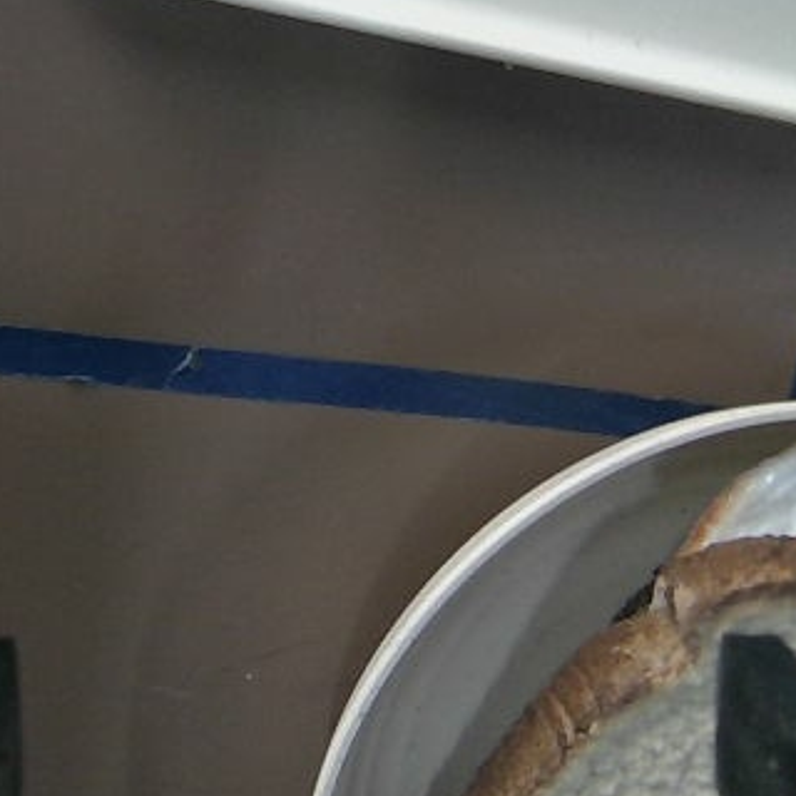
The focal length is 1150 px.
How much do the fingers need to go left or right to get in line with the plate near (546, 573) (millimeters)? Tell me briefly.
Just about 47 mm right.
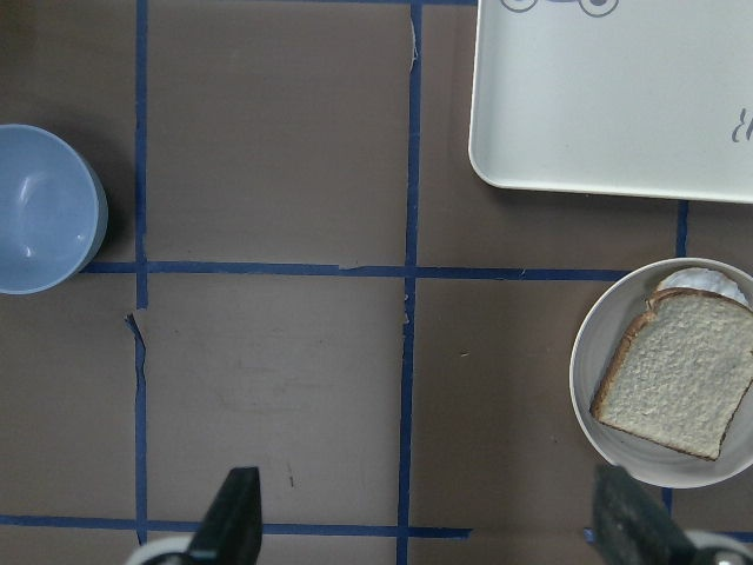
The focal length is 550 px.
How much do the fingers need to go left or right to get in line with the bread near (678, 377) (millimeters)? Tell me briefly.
Just about 235 mm right.
